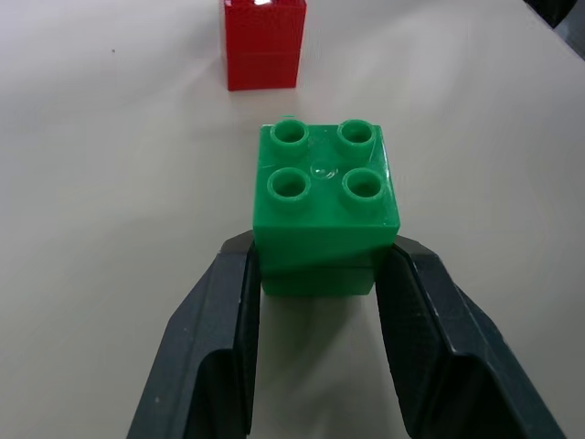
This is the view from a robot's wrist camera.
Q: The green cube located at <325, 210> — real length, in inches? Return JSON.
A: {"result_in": 1.8}
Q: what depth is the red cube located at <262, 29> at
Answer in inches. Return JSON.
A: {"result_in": 5.9}
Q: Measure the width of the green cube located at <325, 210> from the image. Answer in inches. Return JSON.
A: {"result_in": 1.2}
